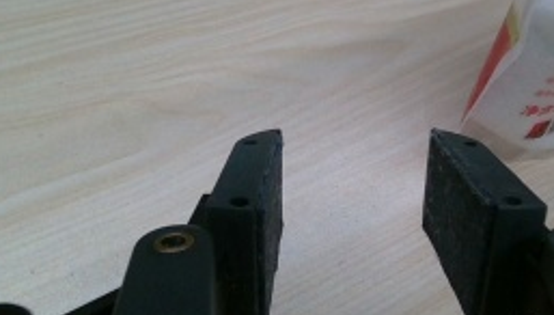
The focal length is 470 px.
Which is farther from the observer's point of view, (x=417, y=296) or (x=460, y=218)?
(x=417, y=296)

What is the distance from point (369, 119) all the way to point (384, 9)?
0.07m

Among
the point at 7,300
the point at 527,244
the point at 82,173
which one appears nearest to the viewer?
the point at 527,244

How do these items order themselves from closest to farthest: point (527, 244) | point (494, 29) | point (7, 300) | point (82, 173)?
1. point (527, 244)
2. point (7, 300)
3. point (82, 173)
4. point (494, 29)

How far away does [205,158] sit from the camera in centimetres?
17.4

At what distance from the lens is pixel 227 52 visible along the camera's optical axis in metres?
0.21

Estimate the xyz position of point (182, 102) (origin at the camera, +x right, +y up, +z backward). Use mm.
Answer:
(-37, 21, -189)

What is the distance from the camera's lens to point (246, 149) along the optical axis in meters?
0.10

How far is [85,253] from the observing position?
151 mm

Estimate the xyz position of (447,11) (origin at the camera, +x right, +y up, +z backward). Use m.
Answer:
(0.088, 0.075, -0.235)

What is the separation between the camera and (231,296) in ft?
0.28

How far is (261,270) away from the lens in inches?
3.28

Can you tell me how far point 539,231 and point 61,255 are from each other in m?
0.14

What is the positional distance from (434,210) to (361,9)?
15.2cm

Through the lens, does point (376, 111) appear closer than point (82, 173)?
No

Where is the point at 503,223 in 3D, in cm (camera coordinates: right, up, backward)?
(3.8, -1.1, -7.4)

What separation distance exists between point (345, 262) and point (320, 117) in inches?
2.46

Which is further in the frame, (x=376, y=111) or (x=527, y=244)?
(x=376, y=111)

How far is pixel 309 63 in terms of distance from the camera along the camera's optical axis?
0.21 meters

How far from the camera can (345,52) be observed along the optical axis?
212 millimetres

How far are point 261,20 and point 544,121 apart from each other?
5.13 inches

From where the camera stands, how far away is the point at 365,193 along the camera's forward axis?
0.17 m

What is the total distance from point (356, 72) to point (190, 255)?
0.15 m
